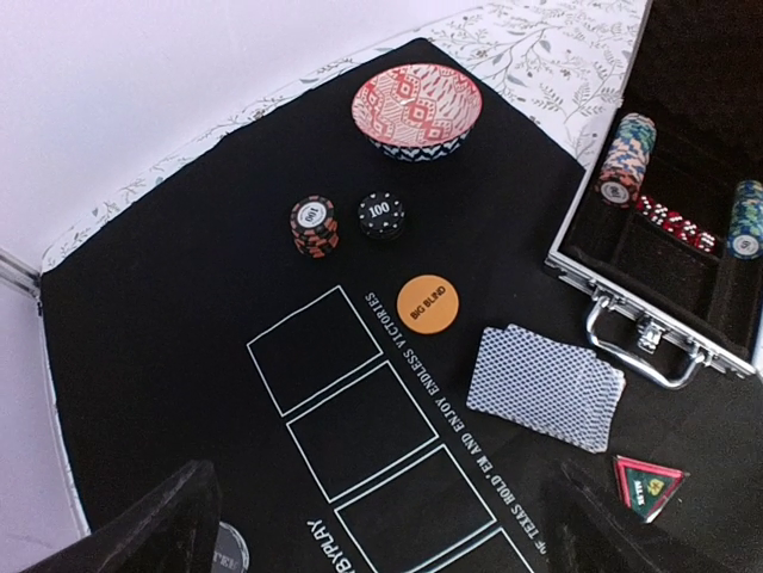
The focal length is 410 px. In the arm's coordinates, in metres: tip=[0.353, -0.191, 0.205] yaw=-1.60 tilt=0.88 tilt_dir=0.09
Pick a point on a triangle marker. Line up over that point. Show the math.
Triangle marker: at (647, 486)
Going straight down, the gripper lands at: (418, 466)
Offset right in the image ≈ 0.174 m
Offset up in the image ≈ -0.035 m
Image right, in the arm's axes = (cos(yaw), sin(yaw)) = (cos(-1.60), sin(-1.60)) = (-0.029, -1.000)
Image up, in the arm's axes = (-sin(yaw), cos(yaw)) = (1.000, -0.029)
Move = offset right · image right + offset up · image up = 0.174 · (-0.029, -1.000) + (-0.035) · (1.000, -0.029) = (-0.040, -0.173) m
New position = tip + move = (0.353, -0.191) + (-0.040, -0.173) = (0.313, -0.364) m
Distance to move = √((-0.040)² + (-0.173)²) = 0.178 m
Lined up already (within 0.02 m)? 0.178 ≥ 0.02, so no
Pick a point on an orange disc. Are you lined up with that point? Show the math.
Orange disc: at (427, 299)
Going straight down, the gripper lands at: (418, 466)
Offset right in the image ≈ 0.010 m
Offset up in the image ≈ 0.128 m
Image right, in the arm's axes = (cos(yaw), sin(yaw)) = (cos(-1.60), sin(-1.60)) = (-0.029, -1.000)
Image up, in the arm's axes = (-sin(yaw), cos(yaw)) = (1.000, -0.029)
Move = offset right · image right + offset up · image up = 0.010 · (-0.029, -1.000) + 0.128 · (1.000, -0.029) = (0.128, -0.014) m
New position = tip + move = (0.353, -0.191) + (0.128, -0.014) = (0.481, -0.205) m
Distance to move = √(0.128² + (-0.014)²) = 0.129 m
Lined up (within 0.02 m)? 0.129 ≥ 0.02, so no
